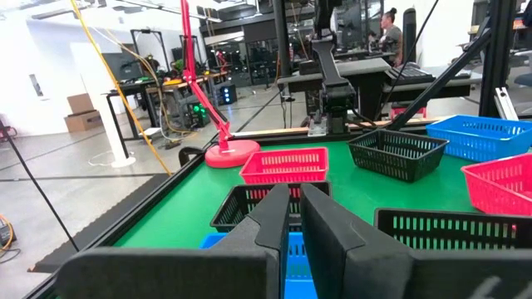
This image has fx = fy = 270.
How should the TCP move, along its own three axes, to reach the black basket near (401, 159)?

0.219 m to the right / 0.112 m down / 0.334 m forward

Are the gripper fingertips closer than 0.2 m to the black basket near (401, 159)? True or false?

false

